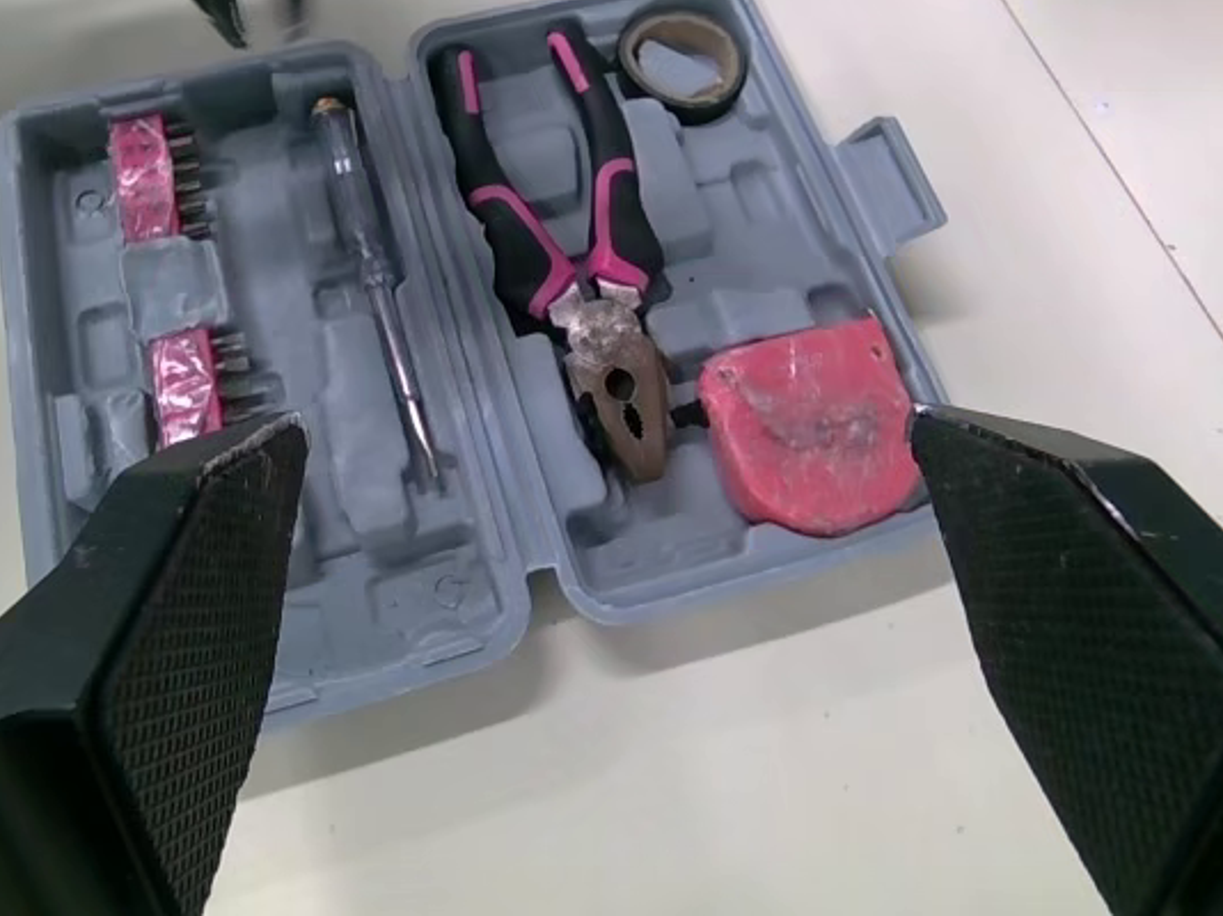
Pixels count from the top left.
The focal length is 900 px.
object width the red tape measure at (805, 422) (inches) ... 2.2
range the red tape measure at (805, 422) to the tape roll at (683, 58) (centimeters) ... 13.7
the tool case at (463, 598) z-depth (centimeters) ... 22.9
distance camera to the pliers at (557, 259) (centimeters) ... 26.2
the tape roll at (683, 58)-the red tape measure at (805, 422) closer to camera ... red tape measure
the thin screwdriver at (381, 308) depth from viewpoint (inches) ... 10.2
